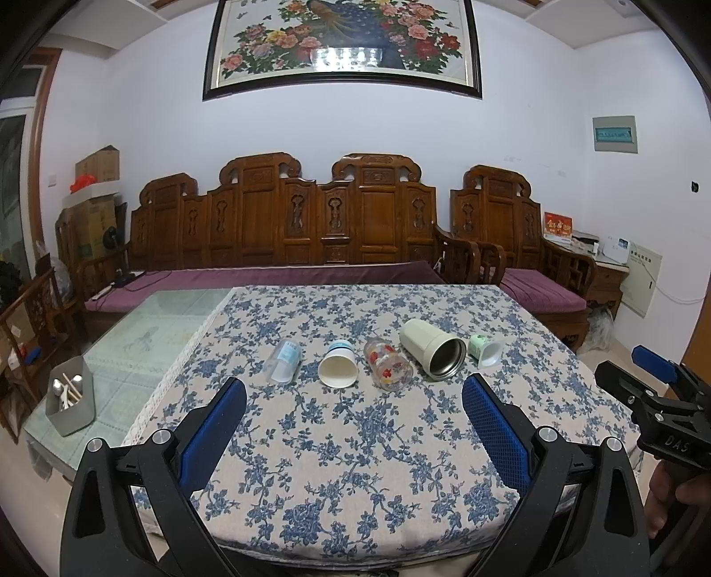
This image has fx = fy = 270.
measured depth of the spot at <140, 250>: 1.49 meters.
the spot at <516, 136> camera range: 1.37 meters.
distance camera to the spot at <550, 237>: 1.52 meters.
